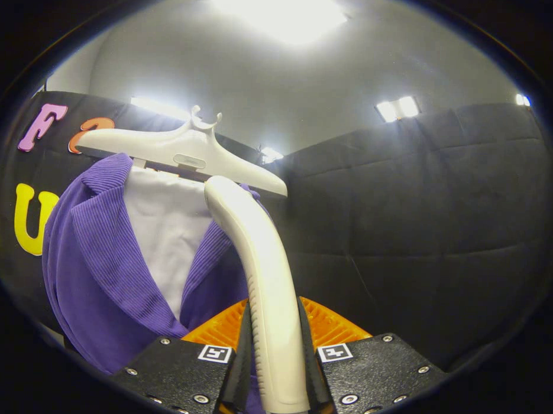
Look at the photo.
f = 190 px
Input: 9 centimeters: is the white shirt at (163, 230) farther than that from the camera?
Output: yes
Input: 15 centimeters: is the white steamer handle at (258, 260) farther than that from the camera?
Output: no
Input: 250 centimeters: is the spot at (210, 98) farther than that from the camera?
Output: no
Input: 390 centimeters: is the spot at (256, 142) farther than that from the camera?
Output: no
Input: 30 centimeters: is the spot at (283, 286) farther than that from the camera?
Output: no
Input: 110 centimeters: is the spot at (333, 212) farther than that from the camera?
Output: no
